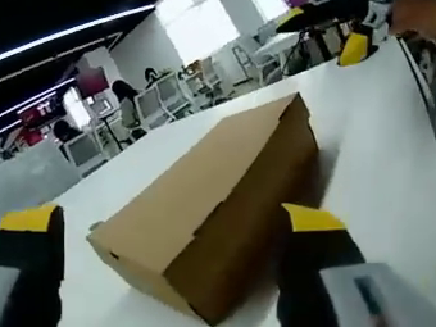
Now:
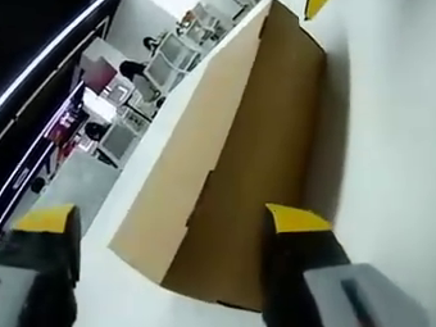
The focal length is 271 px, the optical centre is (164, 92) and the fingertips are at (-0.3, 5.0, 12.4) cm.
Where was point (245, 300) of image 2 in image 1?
[207, 310]
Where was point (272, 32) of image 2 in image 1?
[288, 119]
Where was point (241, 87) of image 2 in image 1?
[251, 158]
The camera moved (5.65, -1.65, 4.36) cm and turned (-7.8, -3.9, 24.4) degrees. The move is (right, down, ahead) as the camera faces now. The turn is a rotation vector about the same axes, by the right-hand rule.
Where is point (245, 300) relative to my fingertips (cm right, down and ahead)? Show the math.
Same point in image 1: (207, 310)
Lens distortion: significant, but it mostly cancels in the depth
Corrected for the turn = (207, 310) rotated by (7.8, 3.9, -24.4) degrees = (295, 223)
Parallax in y = 223 − 300 = -77 px
Pixels from centre = 223 − 92 = 131 px
Depth = (focal length × move down − pixels from centre × move ahead) ÷ parallax = (271 × (-1.65) − 131 × 4.36) ÷ (-77) = (-447.15 − 571.16) ÷ (-77) = -1018.31 ÷ (-77) = 13.2 cm
Right of the camera ≈ 5.3 cm
Down from the camera ≈ 13.6 cm
From the fingertips = (right, down, depth) − fingertips = (5.3, 13.6, 13.2) − (-0.3, 5.0, 12.4) = (5.6, 8.6, 0.8) cm
Between the fingers? no
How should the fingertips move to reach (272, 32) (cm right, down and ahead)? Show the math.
Same point in image 1: (288, 119)
Lens distortion: too large to triangulate
Estimated depth ≈ 25.3 cm
Right of the camera ≈ 10.9 cm
Down from the camera ≈ -6.0 cm
From the fingertips = (right, down, depth) − fingertips = (10.9, -6.0, 25.3) − (-0.3, 5.0, 12.4) = (11.2, -11.0, 12.9) cm
Between the fingers? no
